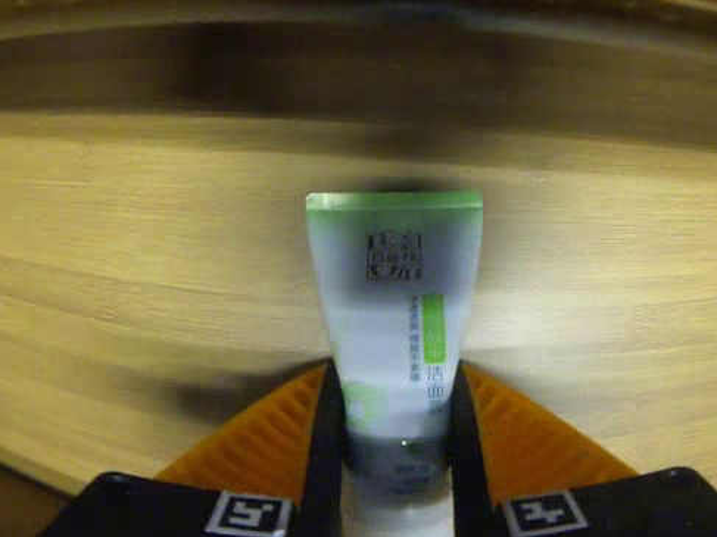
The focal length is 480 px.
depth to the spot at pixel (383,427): 0.132m
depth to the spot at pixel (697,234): 0.145m
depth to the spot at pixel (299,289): 0.159m
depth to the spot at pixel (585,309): 0.150m
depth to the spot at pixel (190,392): 0.164m
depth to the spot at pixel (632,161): 0.146m
